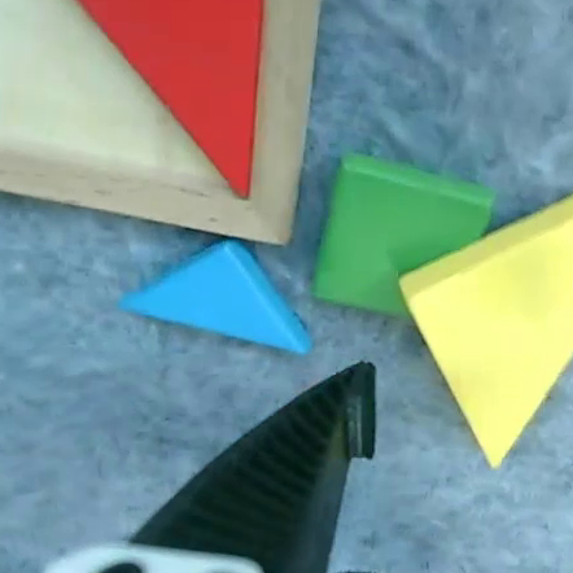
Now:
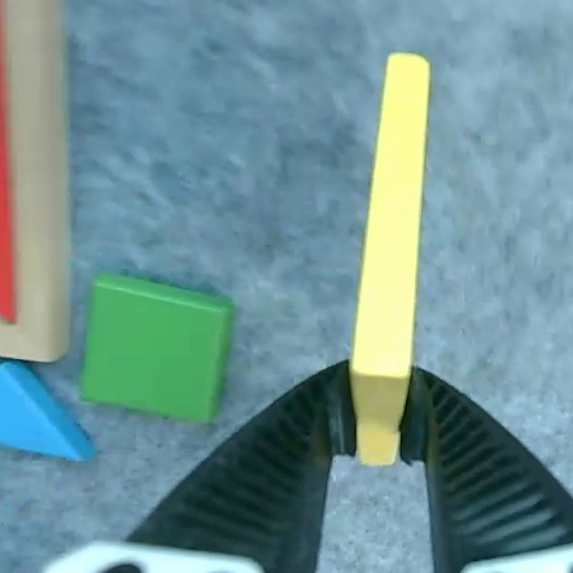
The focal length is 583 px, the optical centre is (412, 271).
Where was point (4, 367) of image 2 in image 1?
[228, 247]
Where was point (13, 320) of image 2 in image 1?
[246, 195]
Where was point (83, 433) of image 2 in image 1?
[300, 323]
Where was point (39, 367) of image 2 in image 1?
[259, 249]
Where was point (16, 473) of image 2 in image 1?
[221, 360]
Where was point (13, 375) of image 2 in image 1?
[236, 256]
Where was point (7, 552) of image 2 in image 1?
[205, 438]
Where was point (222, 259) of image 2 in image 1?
[487, 134]
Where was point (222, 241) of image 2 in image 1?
[492, 111]
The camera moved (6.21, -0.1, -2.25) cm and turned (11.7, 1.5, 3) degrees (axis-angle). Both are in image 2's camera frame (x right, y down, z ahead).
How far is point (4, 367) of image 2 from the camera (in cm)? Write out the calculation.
Same point in image 1: (228, 247)
Lens distortion: small
With the camera's turn undone = (228, 247) rotated by (-11.7, -1.5, -3) degrees = (210, 378)
Shift in x = 210 − 4 = 206 px
Pixels from centre = 210 − 412 = -202 px
Depth = (focal length × move right − pixels from centre × move ahead) ÷ shift = (583 × 6.21 − (-202) × (-2.25)) ÷ 206 = (3620.43 − 454.5) ÷ 206 = 3165.93 ÷ 206 = 15.4 cm
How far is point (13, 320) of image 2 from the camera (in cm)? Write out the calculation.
Same point in image 1: (246, 195)
Lens distortion: small
With the camera's turn undone = (246, 195) rotated by (-11.7, -1.5, -3) degrees = (229, 324)
Shift in x = 229 − 13 = 216 px
Pixels from centre = 229 − 412 = -183 px
Depth = (focal length × move right − pixels from centre × move ahead) ÷ shift = (583 × 6.21 − (-183) × (-2.25)) ÷ 216 = (3620.43 − 411.75) ÷ 216 = 3208.68 ÷ 216 = 14.9 cm
